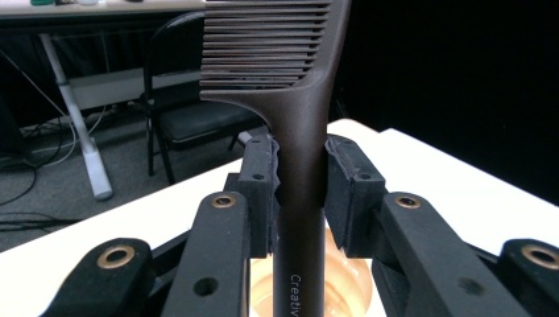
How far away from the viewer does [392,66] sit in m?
1.164

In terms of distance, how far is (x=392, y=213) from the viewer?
0.227ft

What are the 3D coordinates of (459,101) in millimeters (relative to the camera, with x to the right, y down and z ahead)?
(612, -196, 968)

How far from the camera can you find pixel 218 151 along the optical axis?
1.533 meters

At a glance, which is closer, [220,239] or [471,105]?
[220,239]

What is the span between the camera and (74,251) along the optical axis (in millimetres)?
307

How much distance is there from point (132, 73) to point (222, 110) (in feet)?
2.204

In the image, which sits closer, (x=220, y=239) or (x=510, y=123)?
(x=220, y=239)

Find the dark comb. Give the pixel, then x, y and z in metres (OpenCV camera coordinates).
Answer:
(299, 99), at (0.007, -0.020, 0.096)

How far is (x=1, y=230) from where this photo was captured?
1.074 metres

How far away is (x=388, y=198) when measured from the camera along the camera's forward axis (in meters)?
0.075

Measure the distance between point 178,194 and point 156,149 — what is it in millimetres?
1132

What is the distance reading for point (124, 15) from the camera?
80.8 centimetres

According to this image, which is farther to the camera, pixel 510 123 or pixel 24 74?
pixel 24 74

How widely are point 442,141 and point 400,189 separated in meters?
0.813

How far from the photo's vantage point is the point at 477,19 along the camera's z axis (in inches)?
33.77

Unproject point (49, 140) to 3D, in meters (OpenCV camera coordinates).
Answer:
(-1.249, -0.097, 1.539)

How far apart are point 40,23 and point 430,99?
121.2 centimetres
